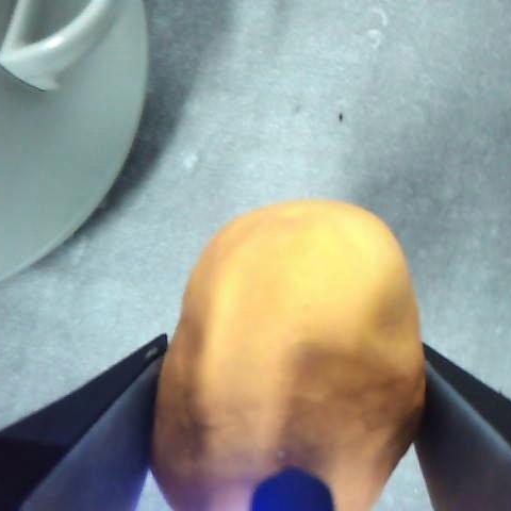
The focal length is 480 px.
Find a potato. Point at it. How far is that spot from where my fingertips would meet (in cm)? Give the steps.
Where the fingertips would meet: at (284, 346), depth ≈ 13.4 cm
Potato: at (293, 341), depth ≈ 8.4 cm
Forward = object depth - fingertip depth = 8.4 - 13.4 = -5.0 cm
Right of the fingertips ≈ 0.2 cm
Down from the fingertips ≈ -1.1 cm
Distance = √(forward² + right² + down²) = √((-5.0)² + 0.2² + (-1.1)²) = 5.1 cm
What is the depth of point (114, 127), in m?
0.22
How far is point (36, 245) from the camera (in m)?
0.23
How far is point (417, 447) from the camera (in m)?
0.12
